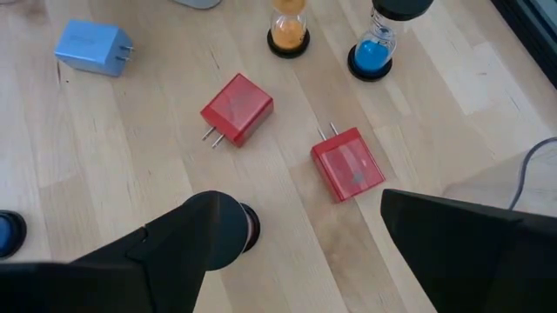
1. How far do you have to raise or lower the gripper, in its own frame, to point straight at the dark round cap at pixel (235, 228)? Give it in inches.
Down: 1.7 in.
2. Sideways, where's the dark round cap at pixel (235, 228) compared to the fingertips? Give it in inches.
Left: 1.4 in.
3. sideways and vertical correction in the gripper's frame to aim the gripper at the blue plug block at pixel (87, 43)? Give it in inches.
Left: 8.0 in and up: 2.5 in.
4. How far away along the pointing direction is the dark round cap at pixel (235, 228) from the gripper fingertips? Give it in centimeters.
About 4.6 cm.
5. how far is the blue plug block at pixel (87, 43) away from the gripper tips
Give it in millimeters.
About 300 mm.
